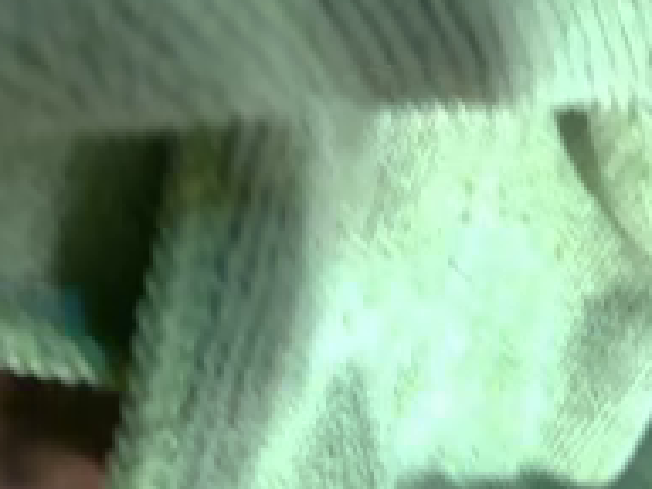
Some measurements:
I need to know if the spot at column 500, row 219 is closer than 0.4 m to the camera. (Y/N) Y
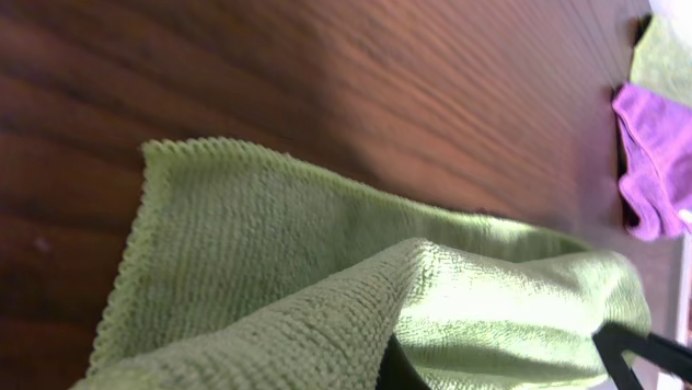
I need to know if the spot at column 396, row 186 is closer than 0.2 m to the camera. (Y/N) Y
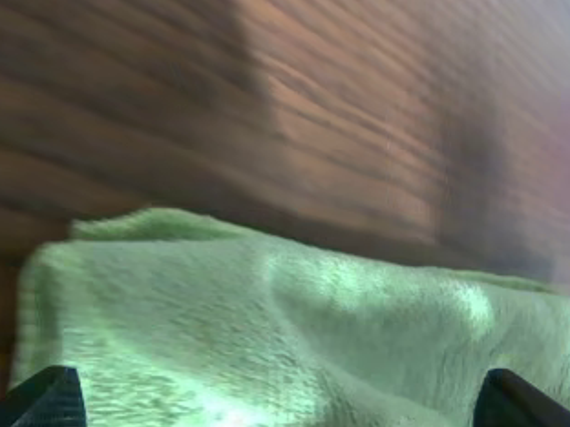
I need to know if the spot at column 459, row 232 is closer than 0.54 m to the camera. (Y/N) Y
